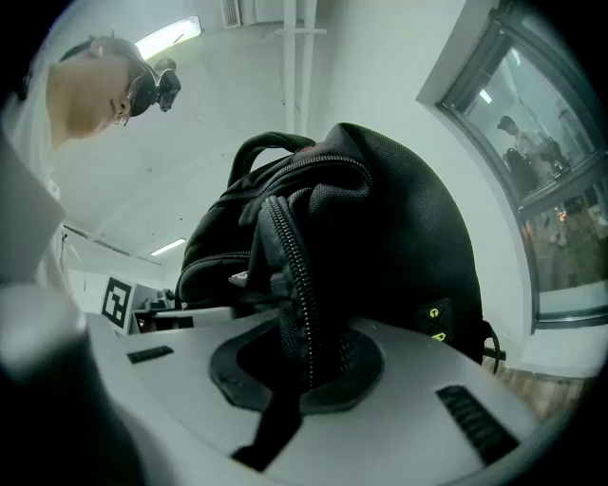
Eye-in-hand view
Farther one, point (x=198, y=173) or the backpack seen at (x=299, y=285)?
Point (x=198, y=173)

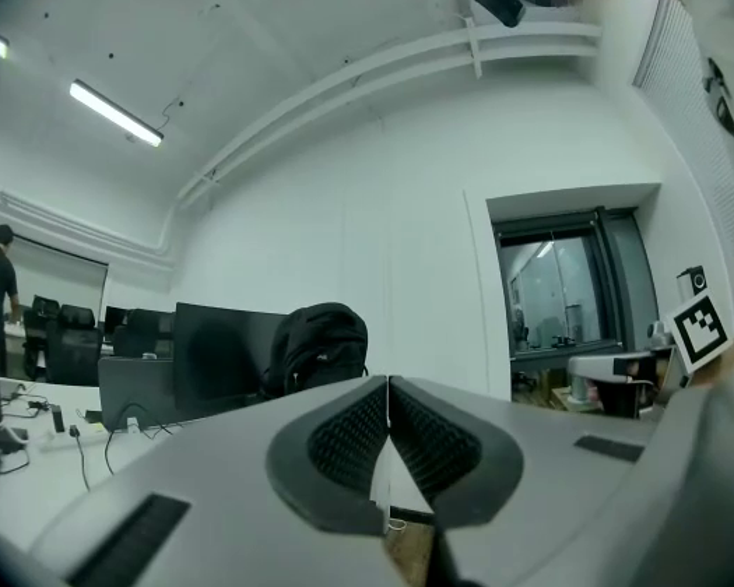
Farther one, the backpack seen at (x=318, y=347) or point (x=347, y=146)?
Point (x=347, y=146)

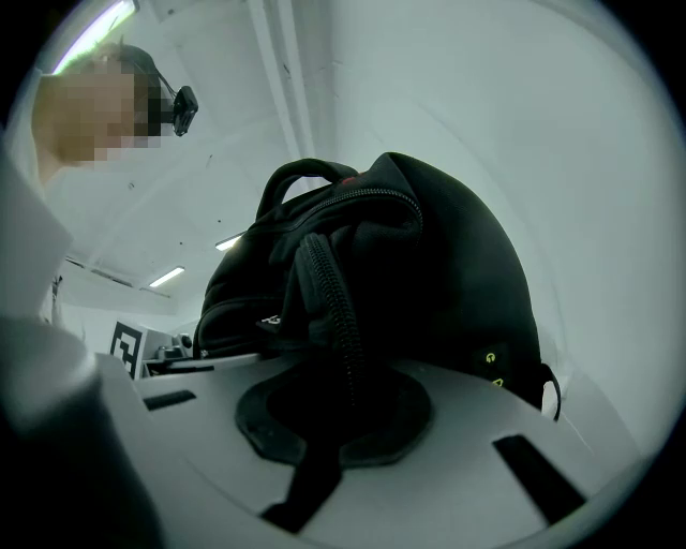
Farther one, point (x=264, y=231) or point (x=239, y=192)?
Point (x=239, y=192)

